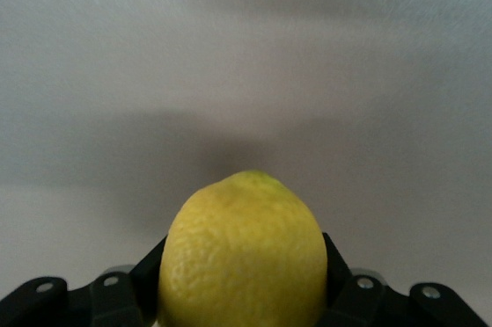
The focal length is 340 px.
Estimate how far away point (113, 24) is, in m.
0.162
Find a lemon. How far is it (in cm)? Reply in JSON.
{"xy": [243, 267], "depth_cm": 9.9}
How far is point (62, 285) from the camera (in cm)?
10.6
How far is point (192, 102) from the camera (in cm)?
18.0
